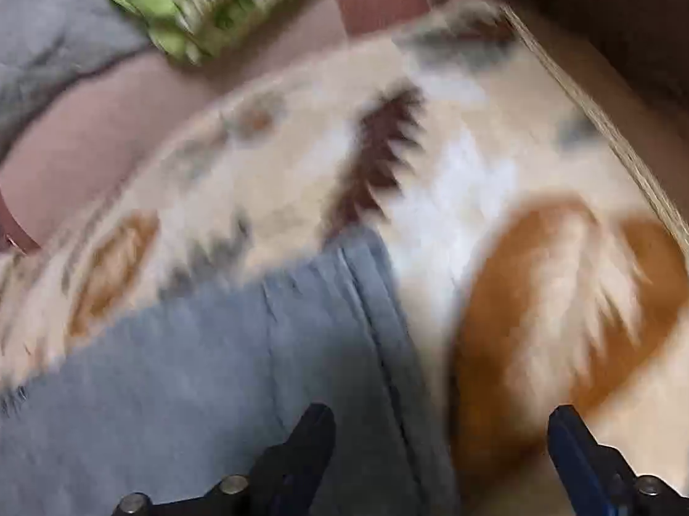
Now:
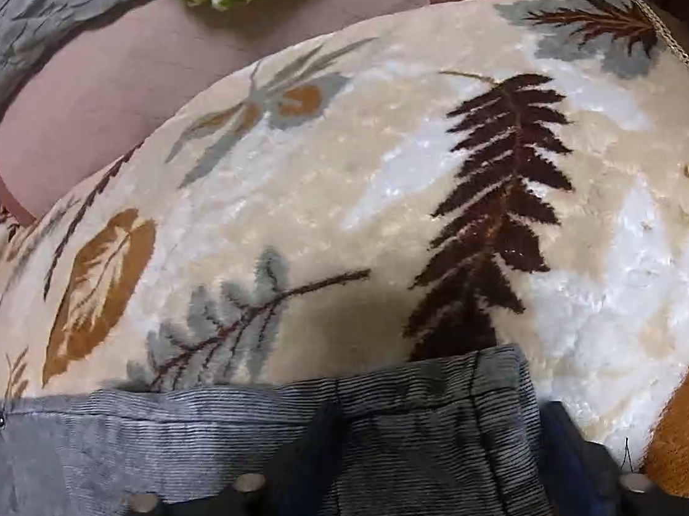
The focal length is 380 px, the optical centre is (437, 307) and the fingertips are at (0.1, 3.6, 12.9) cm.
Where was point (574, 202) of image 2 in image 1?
[423, 157]
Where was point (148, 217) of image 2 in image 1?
[152, 214]
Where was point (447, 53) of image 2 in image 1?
[356, 83]
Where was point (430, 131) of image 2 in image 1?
[339, 133]
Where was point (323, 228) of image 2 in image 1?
[273, 200]
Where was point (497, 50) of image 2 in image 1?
[389, 74]
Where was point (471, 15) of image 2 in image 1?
[375, 51]
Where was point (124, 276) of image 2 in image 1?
[137, 257]
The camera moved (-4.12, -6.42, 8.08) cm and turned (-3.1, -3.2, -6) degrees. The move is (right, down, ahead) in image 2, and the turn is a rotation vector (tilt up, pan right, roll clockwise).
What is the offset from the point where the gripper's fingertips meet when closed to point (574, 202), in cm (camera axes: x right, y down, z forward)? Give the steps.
Match in image 1: (423, 157)
Lens distortion: too large to triangulate
Depth ≈ 14.1 cm
Right of the camera ≈ 5.5 cm
Down from the camera ≈ -4.2 cm
From the fingertips = (right, down, depth) − fingertips = (5.5, -4.2, 14.1) − (0.1, 3.6, 12.9) = (5.4, -7.8, 1.2) cm
Between the fingers? no
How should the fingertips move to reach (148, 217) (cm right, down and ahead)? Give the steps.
Match in image 1: (152, 214)
Lens distortion: too large to triangulate
Depth ≈ 19.4 cm
Right of the camera ≈ -19.2 cm
Down from the camera ≈ -6.0 cm
From the fingertips = (right, down, depth) − fingertips = (-19.2, -6.0, 19.4) − (0.1, 3.6, 12.9) = (-19.3, -9.6, 6.5) cm
Between the fingers? no
